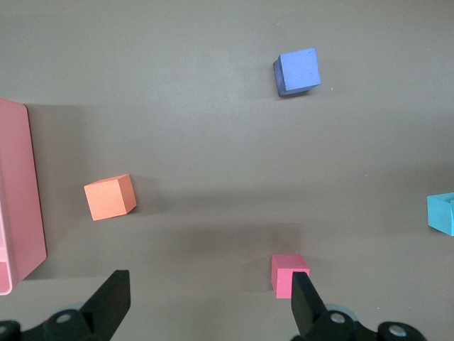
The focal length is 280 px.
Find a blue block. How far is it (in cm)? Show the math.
Position in the image: (440, 205)
Opposite edges: (440, 195), (440, 230)
Apparent span = 230 - 195 = 35 px
Actual span ≈ 6.8 cm
Depth = focal length * actual span / apparent span = 280 * 6.8 / 35 = 54.4 cm
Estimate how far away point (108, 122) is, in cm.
50.4
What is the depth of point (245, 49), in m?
0.491
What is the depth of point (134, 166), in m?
0.517
